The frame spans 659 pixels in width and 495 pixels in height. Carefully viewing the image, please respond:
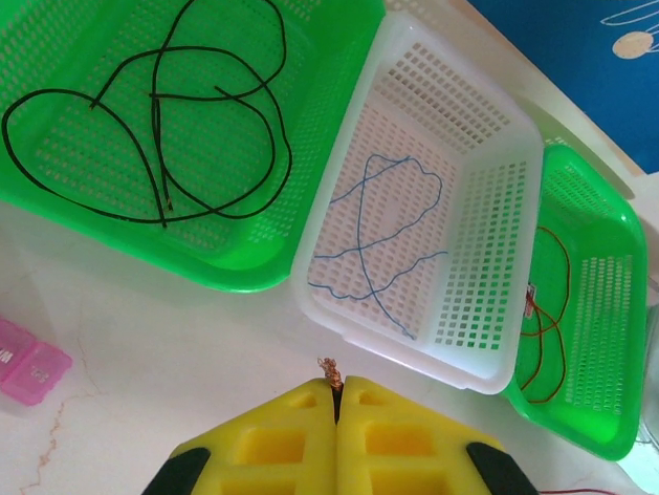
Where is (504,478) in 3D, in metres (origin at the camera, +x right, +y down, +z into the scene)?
(0.024, 0.031, 0.055)

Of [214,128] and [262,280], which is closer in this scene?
[262,280]

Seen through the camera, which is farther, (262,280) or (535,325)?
(535,325)

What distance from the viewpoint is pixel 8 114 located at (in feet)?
1.016

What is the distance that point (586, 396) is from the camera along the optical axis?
0.574m

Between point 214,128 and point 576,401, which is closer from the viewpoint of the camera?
point 214,128

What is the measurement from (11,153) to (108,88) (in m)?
0.100

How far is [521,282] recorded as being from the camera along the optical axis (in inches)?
17.79

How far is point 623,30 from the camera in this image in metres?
0.439

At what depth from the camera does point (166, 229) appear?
0.372m

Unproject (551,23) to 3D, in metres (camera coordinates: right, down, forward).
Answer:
(0.248, -0.250, 0.454)

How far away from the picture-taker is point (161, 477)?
5.7 cm

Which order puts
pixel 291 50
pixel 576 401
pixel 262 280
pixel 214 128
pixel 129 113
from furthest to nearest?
1. pixel 576 401
2. pixel 291 50
3. pixel 214 128
4. pixel 129 113
5. pixel 262 280

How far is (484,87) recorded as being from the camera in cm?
48.8

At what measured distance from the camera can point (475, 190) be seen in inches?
21.74

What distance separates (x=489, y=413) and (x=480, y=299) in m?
0.173

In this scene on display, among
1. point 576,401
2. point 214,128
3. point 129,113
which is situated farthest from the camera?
point 576,401

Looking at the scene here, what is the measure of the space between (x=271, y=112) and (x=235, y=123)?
0.150ft

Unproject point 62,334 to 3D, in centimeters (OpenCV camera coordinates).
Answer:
(-21.1, 6.8, 32.3)

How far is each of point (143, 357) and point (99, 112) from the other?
0.217 meters

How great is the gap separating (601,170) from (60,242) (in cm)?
71.4

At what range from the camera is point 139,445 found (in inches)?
13.21

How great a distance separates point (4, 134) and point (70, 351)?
173 millimetres
